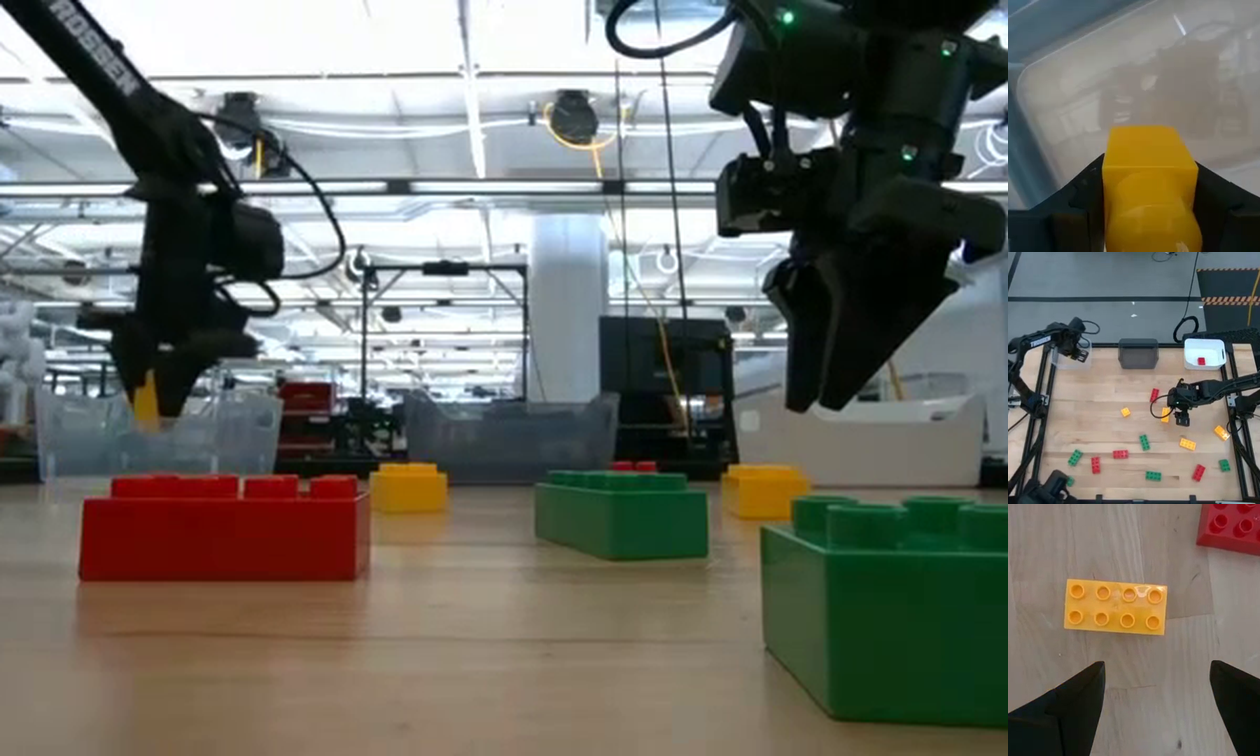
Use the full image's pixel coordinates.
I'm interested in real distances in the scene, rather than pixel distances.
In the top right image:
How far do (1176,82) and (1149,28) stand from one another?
3.7 cm

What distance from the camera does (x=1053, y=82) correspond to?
15.9 centimetres

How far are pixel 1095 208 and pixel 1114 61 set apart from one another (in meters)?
0.106

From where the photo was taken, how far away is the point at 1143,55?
0.478 ft

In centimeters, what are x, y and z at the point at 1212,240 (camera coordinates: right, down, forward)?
(2.3, 3.4, 6.8)

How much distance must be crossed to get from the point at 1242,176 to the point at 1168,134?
8.5cm

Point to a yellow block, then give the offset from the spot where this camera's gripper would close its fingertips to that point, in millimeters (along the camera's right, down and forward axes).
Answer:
(1149, 168), offset (2, -7, -37)

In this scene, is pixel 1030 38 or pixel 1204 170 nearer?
pixel 1204 170

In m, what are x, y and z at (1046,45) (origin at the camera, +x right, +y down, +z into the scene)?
(-0.060, -0.056, 0.152)

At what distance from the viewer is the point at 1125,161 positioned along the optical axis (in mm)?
76

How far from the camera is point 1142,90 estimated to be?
15.1 cm

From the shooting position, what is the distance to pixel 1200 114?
0.150 m

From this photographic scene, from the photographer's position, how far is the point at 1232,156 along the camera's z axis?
15.3 centimetres

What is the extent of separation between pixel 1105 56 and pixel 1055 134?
6.9 centimetres

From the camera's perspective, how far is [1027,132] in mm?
171

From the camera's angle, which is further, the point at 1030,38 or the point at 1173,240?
the point at 1030,38

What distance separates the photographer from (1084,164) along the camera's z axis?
0.563 feet
